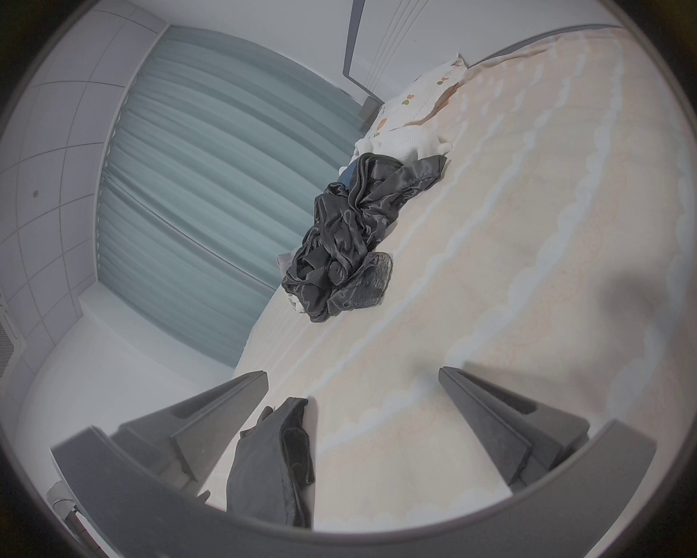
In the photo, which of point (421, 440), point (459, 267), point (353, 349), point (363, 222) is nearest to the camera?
point (421, 440)

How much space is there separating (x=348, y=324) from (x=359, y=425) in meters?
0.118

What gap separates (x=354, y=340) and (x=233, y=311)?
2032 mm

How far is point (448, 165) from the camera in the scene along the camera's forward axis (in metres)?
0.215

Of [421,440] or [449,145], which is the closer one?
[421,440]

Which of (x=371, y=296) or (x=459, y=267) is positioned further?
(x=371, y=296)

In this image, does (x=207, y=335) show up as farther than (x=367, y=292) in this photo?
Yes

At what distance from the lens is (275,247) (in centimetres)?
152.7

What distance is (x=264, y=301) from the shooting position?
69.78 inches

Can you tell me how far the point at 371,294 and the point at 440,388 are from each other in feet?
0.417

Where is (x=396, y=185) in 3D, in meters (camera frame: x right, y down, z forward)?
(0.072, -0.138, 0.256)

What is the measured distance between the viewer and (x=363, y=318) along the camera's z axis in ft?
0.681

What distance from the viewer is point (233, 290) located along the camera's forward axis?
5.526ft

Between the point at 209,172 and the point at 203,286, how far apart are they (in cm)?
109.3

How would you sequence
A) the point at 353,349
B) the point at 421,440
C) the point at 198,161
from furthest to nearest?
the point at 198,161 > the point at 353,349 > the point at 421,440

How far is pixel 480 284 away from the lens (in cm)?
10.8

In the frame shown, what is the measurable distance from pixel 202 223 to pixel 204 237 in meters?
0.123

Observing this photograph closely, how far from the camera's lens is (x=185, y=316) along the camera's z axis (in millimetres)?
1782

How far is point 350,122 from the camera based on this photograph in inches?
44.19

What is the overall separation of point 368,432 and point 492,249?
15.9cm

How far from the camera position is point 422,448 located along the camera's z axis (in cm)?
8.0

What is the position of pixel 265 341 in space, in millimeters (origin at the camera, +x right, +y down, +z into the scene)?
(-322, 242, 680)

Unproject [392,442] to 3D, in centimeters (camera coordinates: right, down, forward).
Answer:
(2.9, 10.5, 9.7)
